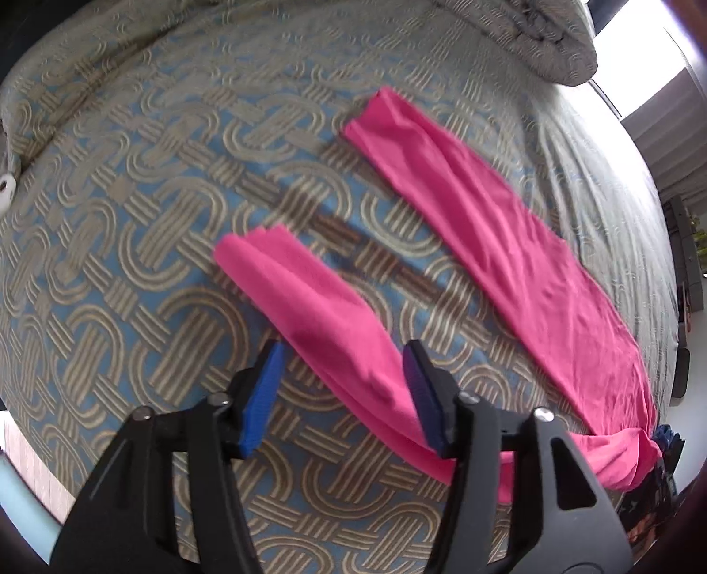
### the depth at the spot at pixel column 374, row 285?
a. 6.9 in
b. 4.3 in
a

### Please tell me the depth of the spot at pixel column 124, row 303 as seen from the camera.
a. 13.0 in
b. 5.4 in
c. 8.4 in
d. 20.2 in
b

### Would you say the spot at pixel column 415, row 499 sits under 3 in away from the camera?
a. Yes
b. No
b

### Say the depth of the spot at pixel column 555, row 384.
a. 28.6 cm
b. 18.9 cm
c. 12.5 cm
b

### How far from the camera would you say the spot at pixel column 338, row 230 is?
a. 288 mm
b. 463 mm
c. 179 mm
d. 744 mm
c

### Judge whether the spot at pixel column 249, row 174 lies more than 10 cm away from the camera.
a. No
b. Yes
b

